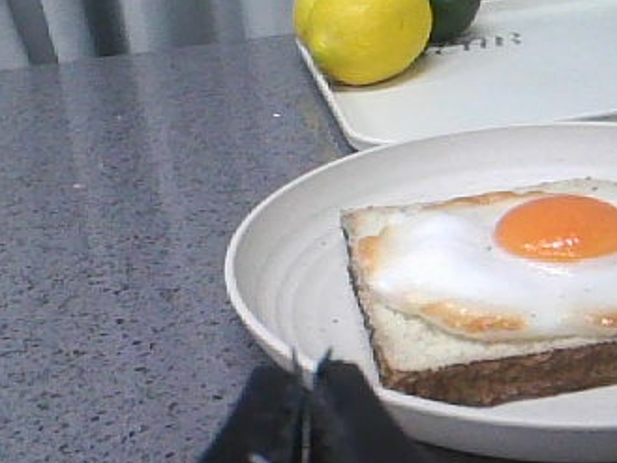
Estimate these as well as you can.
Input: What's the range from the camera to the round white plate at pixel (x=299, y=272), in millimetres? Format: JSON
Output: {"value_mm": 319}
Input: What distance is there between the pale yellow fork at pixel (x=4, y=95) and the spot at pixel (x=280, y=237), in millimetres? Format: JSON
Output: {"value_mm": null}
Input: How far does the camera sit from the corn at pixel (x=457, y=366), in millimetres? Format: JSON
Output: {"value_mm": null}
